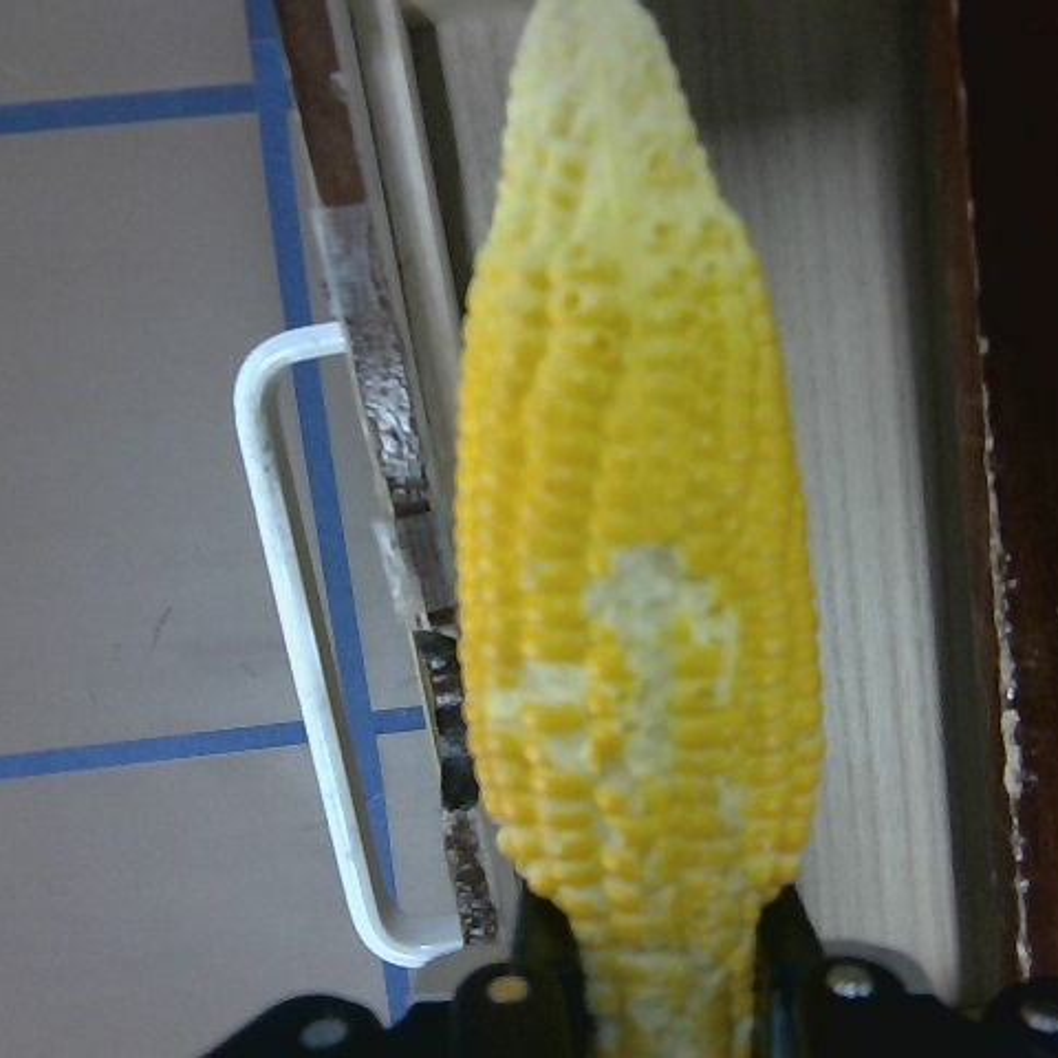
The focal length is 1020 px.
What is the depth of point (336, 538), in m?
0.399
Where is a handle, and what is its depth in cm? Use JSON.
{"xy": [402, 937], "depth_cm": 27.0}
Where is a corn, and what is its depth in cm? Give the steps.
Pixel: (638, 618)
Endpoints: (457, 538), (803, 519)
Apparent span = √((803 - 457)² + (538 - 519)²) = 347 px
True span ≈ 4.4 cm
Distance = focal length × true span / apparent span = 1020 × 4.4 / 347 = 12.9 cm
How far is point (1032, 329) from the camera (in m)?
0.186
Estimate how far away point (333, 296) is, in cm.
19.4
